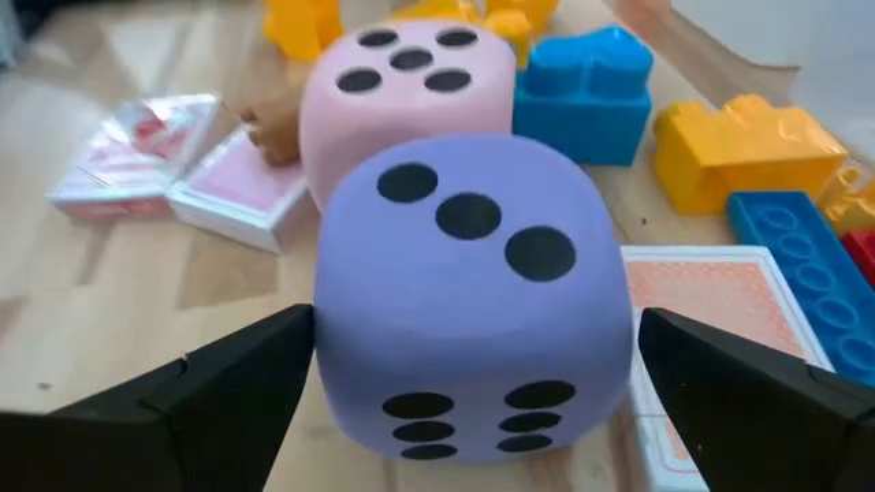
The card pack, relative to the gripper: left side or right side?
Right, no doubt.

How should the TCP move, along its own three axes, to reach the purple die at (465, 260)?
0.5 centimeters left, 1.9 centimeters up and 0.5 centimeters back in the hand's frame.

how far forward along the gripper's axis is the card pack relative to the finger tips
About 5.1 centimeters along the axis.

